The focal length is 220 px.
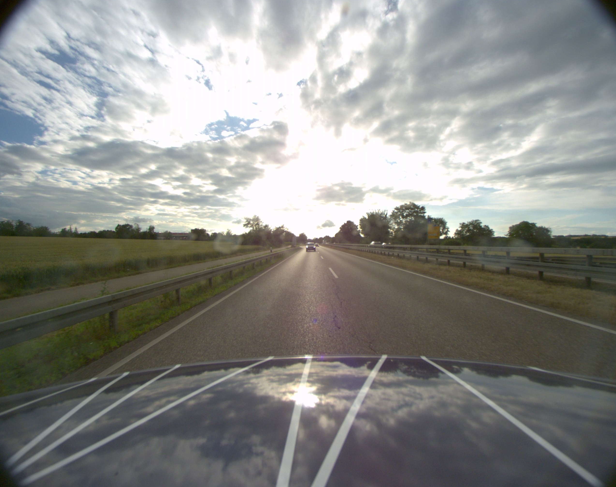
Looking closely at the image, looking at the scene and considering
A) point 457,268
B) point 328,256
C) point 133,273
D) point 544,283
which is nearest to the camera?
point 544,283

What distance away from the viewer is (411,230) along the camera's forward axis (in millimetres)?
43153

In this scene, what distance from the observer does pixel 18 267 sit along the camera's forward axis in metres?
11.3

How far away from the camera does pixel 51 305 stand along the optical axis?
326 inches

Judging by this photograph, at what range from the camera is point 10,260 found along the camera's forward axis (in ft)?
47.9

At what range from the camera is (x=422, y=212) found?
45.9 meters

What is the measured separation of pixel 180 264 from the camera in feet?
64.7

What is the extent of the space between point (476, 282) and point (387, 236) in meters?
58.8

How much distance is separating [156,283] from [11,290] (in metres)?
4.96

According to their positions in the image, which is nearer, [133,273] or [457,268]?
[457,268]

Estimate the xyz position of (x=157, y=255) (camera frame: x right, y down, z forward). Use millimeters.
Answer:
(-13057, 1071, 19260)

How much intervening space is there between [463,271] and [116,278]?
19.1m

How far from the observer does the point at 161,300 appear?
17.4 ft

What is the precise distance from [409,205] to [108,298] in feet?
162

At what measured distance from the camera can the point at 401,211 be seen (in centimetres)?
4695

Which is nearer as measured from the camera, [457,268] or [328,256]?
[457,268]

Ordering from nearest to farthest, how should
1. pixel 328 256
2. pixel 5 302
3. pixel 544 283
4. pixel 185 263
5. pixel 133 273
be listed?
pixel 544 283
pixel 5 302
pixel 133 273
pixel 185 263
pixel 328 256

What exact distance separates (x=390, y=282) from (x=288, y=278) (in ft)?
14.9

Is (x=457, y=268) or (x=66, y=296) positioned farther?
(x=457, y=268)

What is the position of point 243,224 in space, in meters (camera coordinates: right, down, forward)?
(-22.80, -6.80, 78.22)

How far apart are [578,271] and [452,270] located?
4.91m

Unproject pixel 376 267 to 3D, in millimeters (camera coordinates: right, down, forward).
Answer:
(4288, 1480, 13571)

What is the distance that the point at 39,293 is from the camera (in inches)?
374
